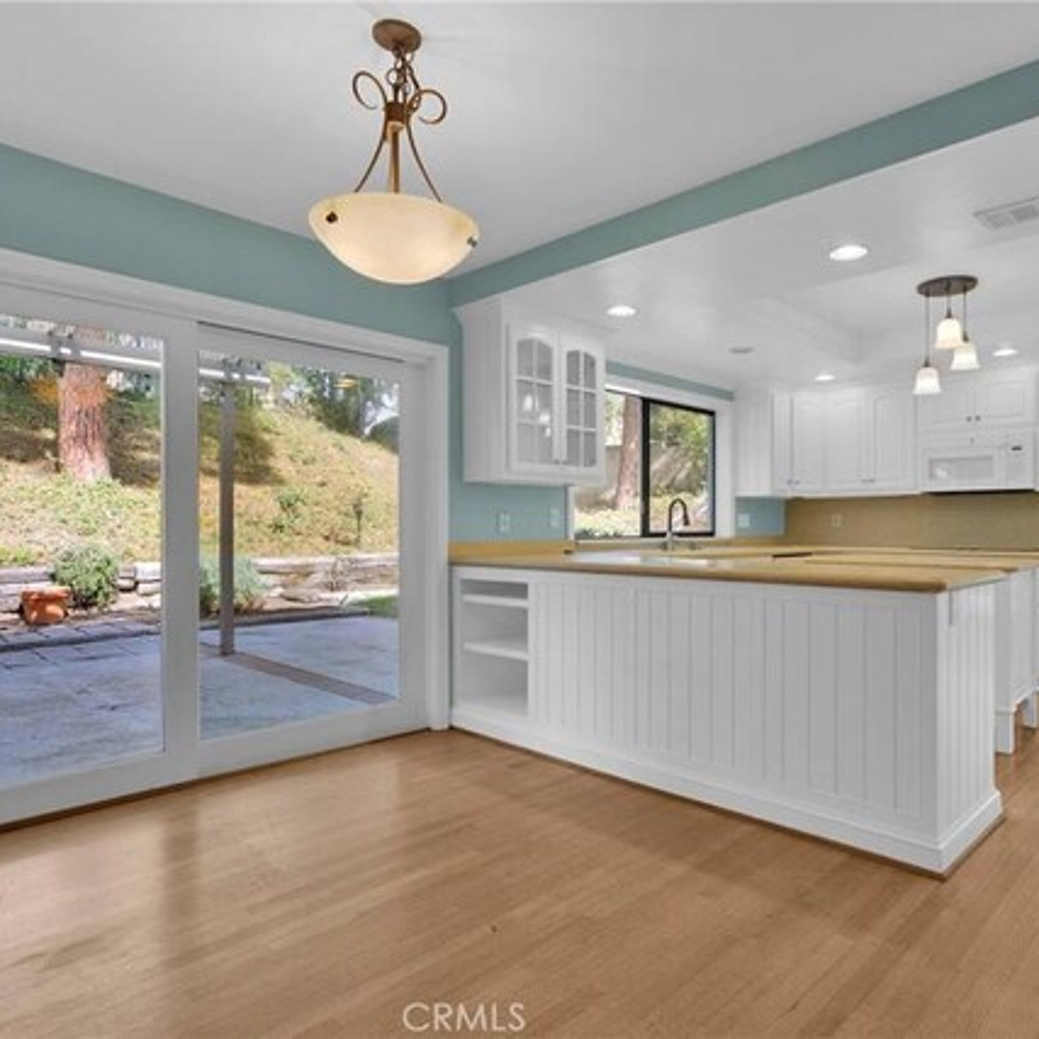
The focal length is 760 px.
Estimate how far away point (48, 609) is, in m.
2.957
